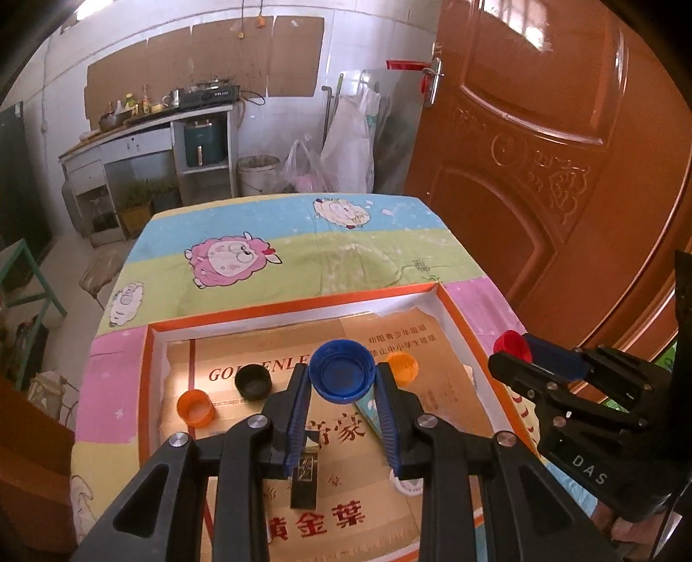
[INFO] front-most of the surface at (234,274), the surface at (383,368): surface at (383,368)
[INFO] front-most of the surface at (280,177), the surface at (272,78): surface at (280,177)
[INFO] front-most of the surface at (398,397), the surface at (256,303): surface at (398,397)
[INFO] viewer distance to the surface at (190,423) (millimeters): 163
